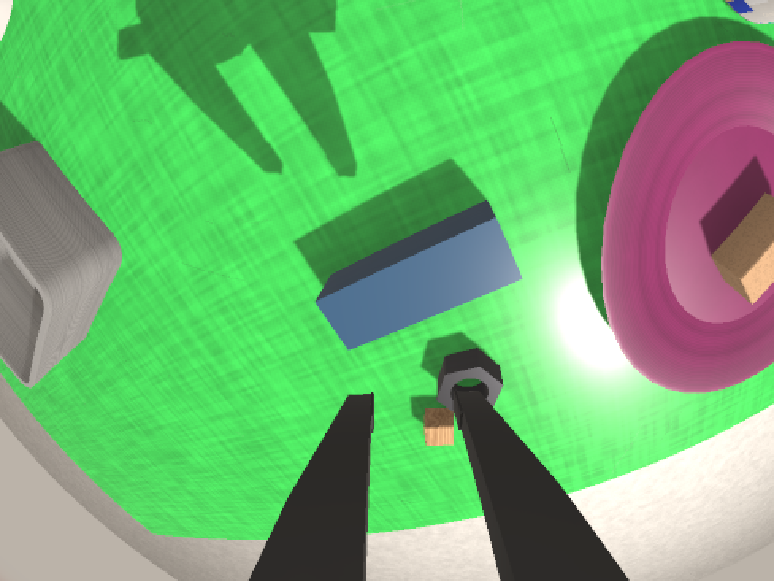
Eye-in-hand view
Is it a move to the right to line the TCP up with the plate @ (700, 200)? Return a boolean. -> True
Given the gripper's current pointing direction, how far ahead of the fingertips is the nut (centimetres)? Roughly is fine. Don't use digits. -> Nine centimetres
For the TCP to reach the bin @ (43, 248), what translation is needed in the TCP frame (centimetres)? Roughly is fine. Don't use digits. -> Twenty-three centimetres left; five centimetres up; seven centimetres forward
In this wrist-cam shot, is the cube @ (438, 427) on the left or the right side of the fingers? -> Right
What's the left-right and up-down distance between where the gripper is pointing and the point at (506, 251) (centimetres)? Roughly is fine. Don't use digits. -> Five centimetres right; four centimetres up
